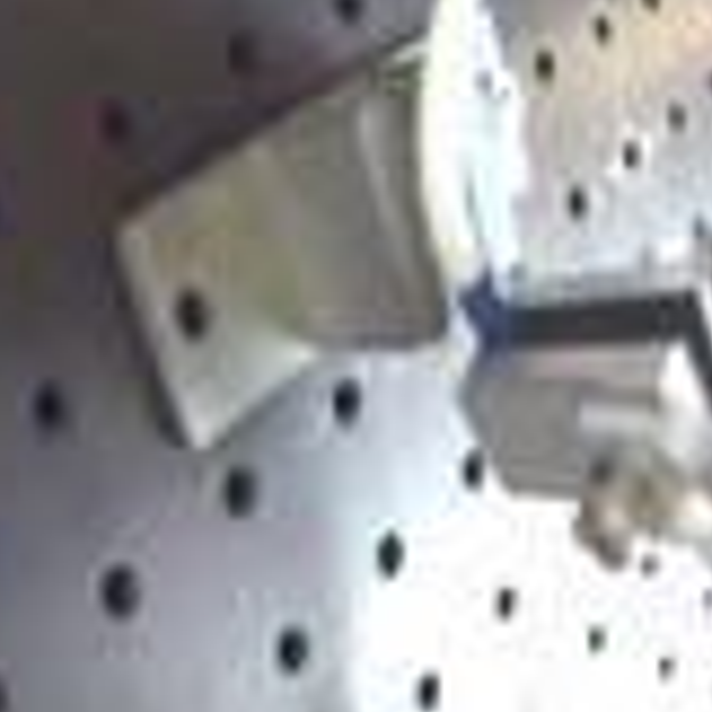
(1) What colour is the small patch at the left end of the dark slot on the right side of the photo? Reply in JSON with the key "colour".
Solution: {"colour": "blue"}
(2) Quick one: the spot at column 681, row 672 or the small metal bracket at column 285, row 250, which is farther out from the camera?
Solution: spot at column 681, row 672
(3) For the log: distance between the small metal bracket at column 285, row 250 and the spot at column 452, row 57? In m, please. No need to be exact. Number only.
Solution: 0.04
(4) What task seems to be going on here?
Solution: The robot seems to be working near metal parts on a surface full of holes, though the exact task isn't clear.
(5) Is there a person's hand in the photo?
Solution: No, there is no hand in view.
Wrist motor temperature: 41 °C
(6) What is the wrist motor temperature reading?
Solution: 41 °C
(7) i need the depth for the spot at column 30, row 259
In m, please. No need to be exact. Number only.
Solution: 0.13
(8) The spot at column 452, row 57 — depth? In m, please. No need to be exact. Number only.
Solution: 0.14
